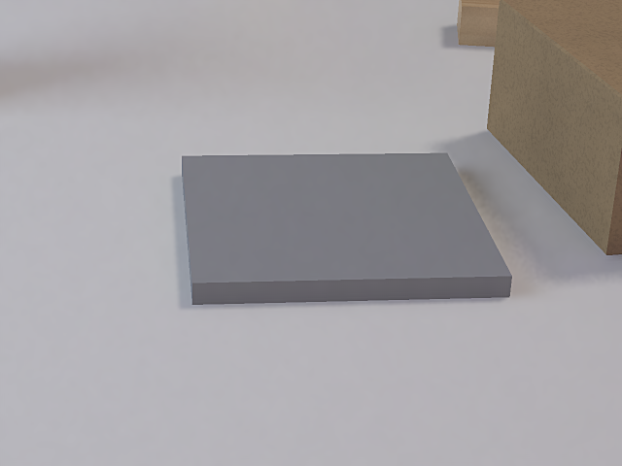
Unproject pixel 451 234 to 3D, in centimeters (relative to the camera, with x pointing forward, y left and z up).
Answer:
(46.0, -4.7, 0.0)

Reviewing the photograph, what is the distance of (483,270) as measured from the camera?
0.437 meters

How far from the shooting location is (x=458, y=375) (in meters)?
0.394

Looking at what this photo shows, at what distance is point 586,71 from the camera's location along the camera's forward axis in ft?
1.545

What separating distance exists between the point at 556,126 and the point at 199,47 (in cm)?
21.4

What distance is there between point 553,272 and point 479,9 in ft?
0.781

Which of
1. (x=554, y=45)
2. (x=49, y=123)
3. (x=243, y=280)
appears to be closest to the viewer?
(x=243, y=280)

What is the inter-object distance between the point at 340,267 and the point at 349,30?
10.69 inches

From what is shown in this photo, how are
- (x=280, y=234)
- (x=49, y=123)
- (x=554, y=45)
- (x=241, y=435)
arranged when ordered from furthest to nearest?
(x=49, y=123) → (x=554, y=45) → (x=280, y=234) → (x=241, y=435)

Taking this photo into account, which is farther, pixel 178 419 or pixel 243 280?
pixel 243 280

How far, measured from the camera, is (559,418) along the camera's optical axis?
0.376 meters

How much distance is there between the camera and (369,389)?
386 mm

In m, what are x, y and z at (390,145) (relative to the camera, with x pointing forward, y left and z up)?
(0.550, -0.032, 0.035)

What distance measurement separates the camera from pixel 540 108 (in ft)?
1.677

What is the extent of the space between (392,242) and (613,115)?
84 millimetres

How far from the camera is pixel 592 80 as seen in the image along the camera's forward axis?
0.467 metres

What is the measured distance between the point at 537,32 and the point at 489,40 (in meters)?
0.159

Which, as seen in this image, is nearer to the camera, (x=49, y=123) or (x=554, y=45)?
(x=554, y=45)

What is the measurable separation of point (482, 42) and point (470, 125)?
108 millimetres

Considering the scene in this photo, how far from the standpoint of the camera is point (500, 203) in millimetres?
503

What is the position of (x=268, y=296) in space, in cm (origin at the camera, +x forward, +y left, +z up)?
(42.8, 1.3, -2.0)

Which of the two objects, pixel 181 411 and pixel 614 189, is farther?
pixel 614 189

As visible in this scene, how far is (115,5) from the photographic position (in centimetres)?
70.7
